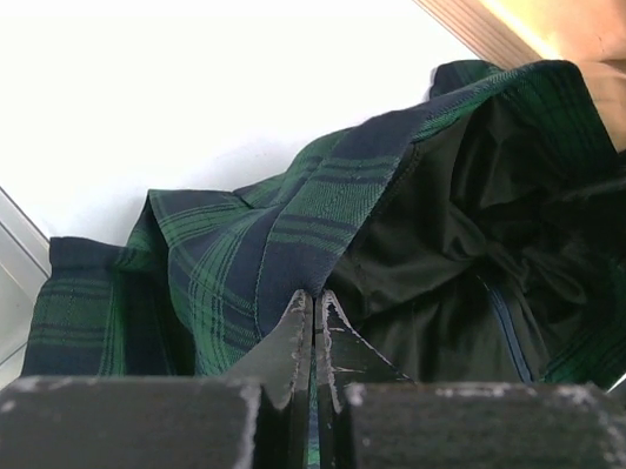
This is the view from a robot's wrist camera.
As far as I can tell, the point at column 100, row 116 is 38.3 cm from the camera.
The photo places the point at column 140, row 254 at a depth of 32.0 cm.
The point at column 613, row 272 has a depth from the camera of 32.2 cm.
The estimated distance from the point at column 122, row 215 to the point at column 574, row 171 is 33.9 cm.
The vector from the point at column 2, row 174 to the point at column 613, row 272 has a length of 46.3 cm.
